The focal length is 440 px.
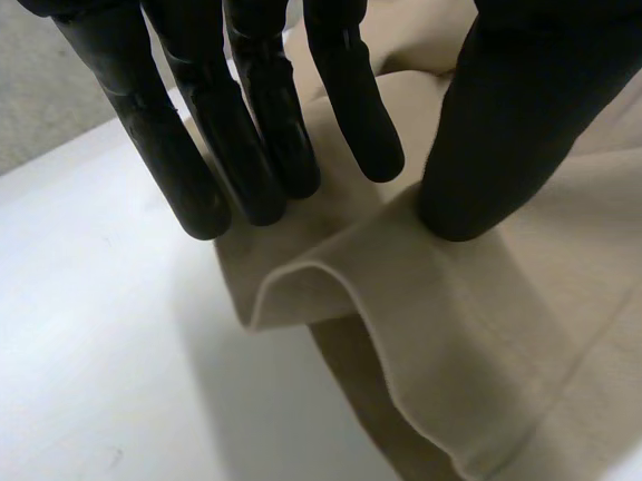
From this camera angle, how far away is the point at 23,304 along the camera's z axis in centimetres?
28.3

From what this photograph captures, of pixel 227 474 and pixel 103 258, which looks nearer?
pixel 227 474

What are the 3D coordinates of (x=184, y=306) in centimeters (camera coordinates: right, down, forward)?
(-6.9, 3.4, 22.3)

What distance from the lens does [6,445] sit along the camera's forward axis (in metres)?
0.191

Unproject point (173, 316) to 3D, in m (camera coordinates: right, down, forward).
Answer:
(-0.074, 0.038, 0.220)

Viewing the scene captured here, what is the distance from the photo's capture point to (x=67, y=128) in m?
0.605

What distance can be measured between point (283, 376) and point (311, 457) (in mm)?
34

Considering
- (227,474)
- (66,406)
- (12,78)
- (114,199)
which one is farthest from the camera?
(12,78)

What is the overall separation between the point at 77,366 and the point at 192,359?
6.8 centimetres

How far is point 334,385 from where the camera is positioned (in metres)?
0.159

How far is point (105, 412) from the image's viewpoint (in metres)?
0.186

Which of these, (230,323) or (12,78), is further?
(12,78)

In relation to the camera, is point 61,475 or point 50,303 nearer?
point 61,475

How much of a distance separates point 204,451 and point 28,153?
600mm

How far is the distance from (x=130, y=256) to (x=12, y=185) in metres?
0.362

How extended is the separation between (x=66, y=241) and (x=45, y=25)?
37.4cm

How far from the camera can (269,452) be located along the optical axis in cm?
14.8

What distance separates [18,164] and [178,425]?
58.5cm

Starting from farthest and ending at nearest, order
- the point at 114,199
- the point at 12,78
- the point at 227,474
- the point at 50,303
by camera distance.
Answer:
the point at 12,78, the point at 114,199, the point at 50,303, the point at 227,474

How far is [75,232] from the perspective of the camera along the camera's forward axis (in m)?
0.345

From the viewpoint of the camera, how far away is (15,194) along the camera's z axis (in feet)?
1.623

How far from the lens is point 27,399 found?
0.689 feet

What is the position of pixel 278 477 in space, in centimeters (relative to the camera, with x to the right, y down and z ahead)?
(-1.4, 7.6, 14.0)
